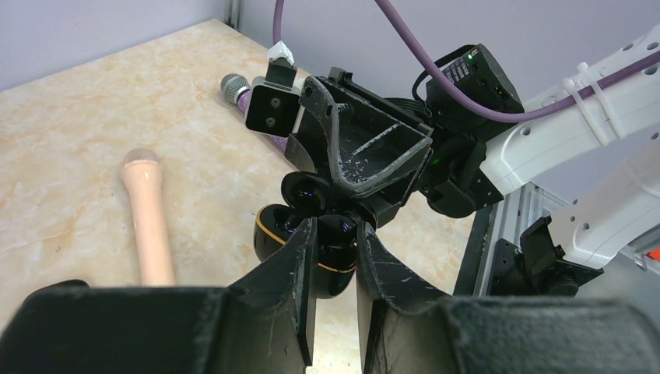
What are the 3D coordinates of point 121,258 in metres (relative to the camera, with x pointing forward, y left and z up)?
(0.387, 0.249, -0.083)

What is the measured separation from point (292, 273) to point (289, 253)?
0.016 metres

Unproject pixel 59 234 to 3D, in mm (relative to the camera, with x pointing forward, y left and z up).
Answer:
(383, 318, -54)

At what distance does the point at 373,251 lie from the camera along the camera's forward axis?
0.110 metres

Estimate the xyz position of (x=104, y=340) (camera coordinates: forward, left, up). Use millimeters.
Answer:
(31, 21, -14)

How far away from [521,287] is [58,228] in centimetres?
59.6

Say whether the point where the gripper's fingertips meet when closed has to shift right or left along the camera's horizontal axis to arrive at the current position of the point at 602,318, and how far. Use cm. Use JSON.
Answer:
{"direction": "right", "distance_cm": 2.6}

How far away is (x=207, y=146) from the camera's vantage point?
0.530m

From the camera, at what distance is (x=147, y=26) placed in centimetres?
63.9

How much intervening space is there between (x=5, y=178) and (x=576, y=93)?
0.613 metres

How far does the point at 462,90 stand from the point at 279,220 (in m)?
0.192

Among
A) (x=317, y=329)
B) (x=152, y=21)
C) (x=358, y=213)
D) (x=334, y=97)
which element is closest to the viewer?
(x=358, y=213)

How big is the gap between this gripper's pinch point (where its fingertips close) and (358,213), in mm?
18

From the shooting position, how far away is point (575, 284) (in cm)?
40.3

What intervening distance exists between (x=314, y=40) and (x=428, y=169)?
1.840 feet

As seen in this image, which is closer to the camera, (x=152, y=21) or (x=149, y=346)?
(x=149, y=346)

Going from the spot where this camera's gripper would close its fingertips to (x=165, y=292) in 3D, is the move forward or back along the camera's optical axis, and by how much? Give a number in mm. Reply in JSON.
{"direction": "back", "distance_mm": 115}

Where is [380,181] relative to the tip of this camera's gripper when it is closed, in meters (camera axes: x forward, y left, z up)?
(0.022, -0.023, 0.022)

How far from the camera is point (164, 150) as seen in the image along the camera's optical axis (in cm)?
50.2

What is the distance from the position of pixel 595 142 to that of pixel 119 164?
546mm

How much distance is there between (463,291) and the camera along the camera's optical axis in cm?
50.4

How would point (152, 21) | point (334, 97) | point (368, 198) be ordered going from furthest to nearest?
point (152, 21), point (334, 97), point (368, 198)

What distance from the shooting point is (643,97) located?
0.242 m

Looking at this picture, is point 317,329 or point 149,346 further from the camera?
point 317,329

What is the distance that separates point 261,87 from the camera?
0.266m

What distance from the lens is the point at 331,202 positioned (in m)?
0.167

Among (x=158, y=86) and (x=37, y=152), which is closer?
(x=37, y=152)
